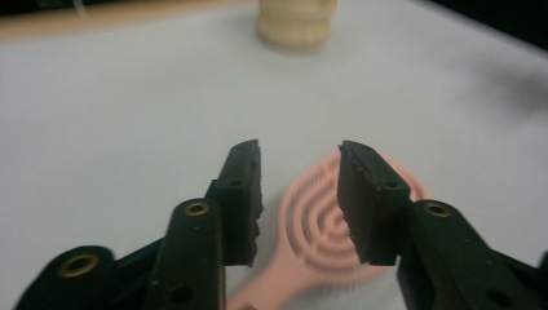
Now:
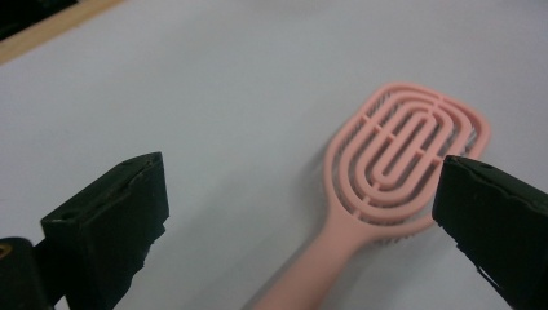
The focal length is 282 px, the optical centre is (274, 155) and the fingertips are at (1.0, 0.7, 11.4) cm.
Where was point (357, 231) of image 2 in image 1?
[300, 273]
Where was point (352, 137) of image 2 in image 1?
[308, 186]
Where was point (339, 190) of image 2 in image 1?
[290, 233]
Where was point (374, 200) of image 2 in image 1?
[321, 247]
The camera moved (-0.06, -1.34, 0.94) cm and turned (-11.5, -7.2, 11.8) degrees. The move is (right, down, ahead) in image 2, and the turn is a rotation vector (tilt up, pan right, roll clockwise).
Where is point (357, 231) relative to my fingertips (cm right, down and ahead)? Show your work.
In image 1: (300, 273)
Lens distortion: small
Without the rotation = (300, 273) rotated by (11.5, 7.2, -11.8) degrees = (351, 202)
Disparity in y = 202 − 231 = -29 px
Pixels from centre = 202 − 155 = 47 px
Depth = (focal length × move down − pixels from centre × move ahead) ÷ disparity = (282 × (-1.34) − 47 × 0.94) ÷ (-29) = (-377.88 − 44.18) ÷ (-29) = -422.06 ÷ (-29) = 14.6 cm
Right of the camera = (x − centre x) × depth ÷ focal length = (357 − 274) × 14.6 ÷ 282 = 4.3 cm
Down from the camera = (y − centre y) × depth ÷ focal length = (231 − 155) × 14.6 ÷ 282 = 3.9 cm
From the fingertips = (right, down, depth) − fingertips = (4.3, 3.9, 14.6) − (1.0, 0.7, 11.4) = (3.3, 3.2, 3.2) cm
Would closing now pinch that exact spot? no
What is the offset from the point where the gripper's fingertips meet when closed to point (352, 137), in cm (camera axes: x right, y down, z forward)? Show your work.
In image 1: (308, 186)
Lens distortion: small
Without the rotation = (308, 186) rotated by (11.5, 7.2, -11.8) degrees = (345, 118)
Disparity in y = 118 − 137 = -19 px
Pixels from centre = 118 − 155 = -37 px
Depth = (focal length × move down − pixels from centre × move ahead) ÷ disparity = (282 × (-1.34) − (-37) × 0.94) ÷ (-19) = (-377.88 − (-34.78)) ÷ (-19) = -343.1 ÷ (-19) = 18.1 cm
Right of the camera = (x − centre x) × depth ÷ focal length = (352 − 274) × 18.1 ÷ 282 = 5.0 cm
Down from the camera = (y − centre y) × depth ÷ focal length = (137 − 155) × 18.1 ÷ 282 = -1.2 cm
From the fingertips = (right, down, depth) − fingertips = (5.0, -1.2, 18.1) − (1.0, 0.7, 11.4) = (4.0, -1.9, 6.7) cm
Would closing now pinch that exact spot? no
